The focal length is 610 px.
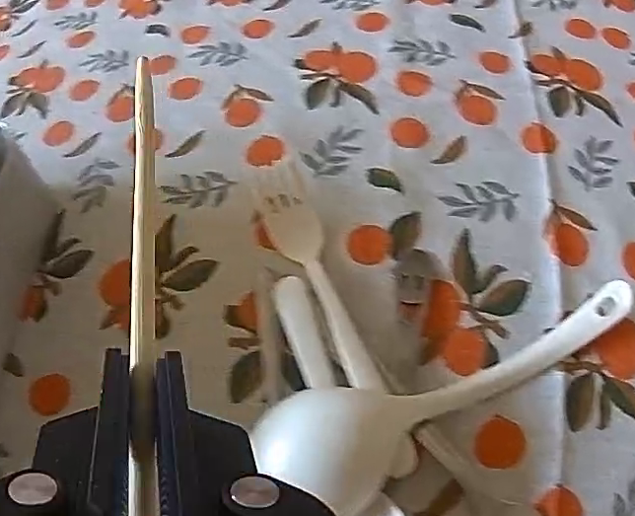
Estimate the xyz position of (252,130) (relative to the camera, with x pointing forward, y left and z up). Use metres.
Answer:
(0.324, 0.034, 0.069)

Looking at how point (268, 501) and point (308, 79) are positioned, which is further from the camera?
point (308, 79)

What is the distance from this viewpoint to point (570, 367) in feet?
0.77

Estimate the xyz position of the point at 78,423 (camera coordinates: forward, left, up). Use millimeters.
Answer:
(93, 38, -28)

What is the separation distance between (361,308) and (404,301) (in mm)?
19

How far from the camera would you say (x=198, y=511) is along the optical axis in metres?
0.08

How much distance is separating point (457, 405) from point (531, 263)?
76mm

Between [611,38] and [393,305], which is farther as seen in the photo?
[611,38]

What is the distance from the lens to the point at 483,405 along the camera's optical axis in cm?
23.2

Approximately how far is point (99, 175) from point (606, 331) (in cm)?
27.1

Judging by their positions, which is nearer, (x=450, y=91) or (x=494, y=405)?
(x=494, y=405)

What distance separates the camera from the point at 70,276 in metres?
0.28

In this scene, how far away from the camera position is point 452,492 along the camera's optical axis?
215 mm

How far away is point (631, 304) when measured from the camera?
24.7 cm

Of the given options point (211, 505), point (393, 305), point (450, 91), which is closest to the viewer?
point (211, 505)

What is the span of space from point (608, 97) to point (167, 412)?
31.2cm

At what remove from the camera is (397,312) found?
10.15 inches

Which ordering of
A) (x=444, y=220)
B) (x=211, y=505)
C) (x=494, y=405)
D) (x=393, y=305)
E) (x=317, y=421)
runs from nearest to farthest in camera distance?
(x=211, y=505)
(x=317, y=421)
(x=494, y=405)
(x=393, y=305)
(x=444, y=220)

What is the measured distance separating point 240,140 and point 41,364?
155mm

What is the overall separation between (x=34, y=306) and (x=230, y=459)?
222 mm

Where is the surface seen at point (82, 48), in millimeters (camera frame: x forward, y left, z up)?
(390, 162, 150)

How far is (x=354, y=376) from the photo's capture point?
0.23 m

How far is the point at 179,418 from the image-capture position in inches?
3.86
